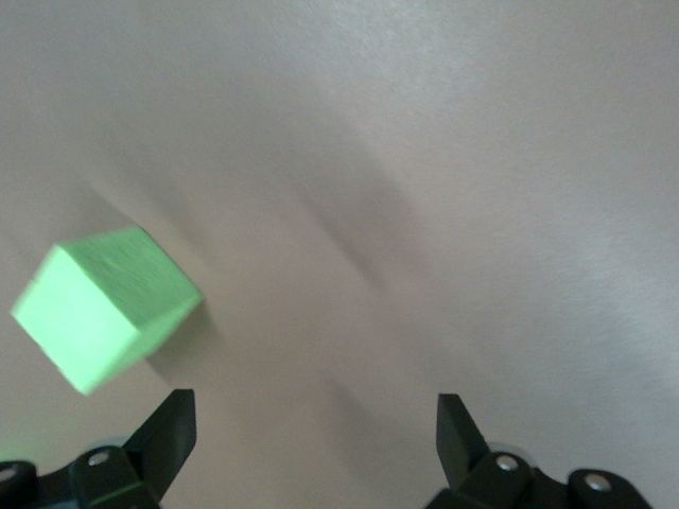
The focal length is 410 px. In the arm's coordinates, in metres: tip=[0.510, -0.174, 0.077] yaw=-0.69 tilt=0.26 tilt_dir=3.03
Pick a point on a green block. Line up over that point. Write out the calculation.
Green block: at (105, 305)
Spot straight below the gripper: (356, 332)
Error right in the image ≈ -0.119 m
Error up in the image ≈ 0.030 m
Image right, in the arm's axes = (cos(yaw), sin(yaw)) = (cos(-0.69), sin(-0.69)) = (0.771, -0.637)
Image up, in the arm's axes = (-sin(yaw), cos(yaw)) = (0.637, 0.771)
Move = error right · image right + error up · image up = -0.119 · (0.771, -0.637) + 0.030 · (0.637, 0.771) = (-0.073, 0.099) m
Goal = tip + move = (0.510, -0.174) + (-0.073, 0.099) = (0.437, -0.075) m
Length of the move = √((-0.073)² + 0.099²) = 0.123 m
Lined up already (within 0.02 m)? 0.123 ≥ 0.02, so no
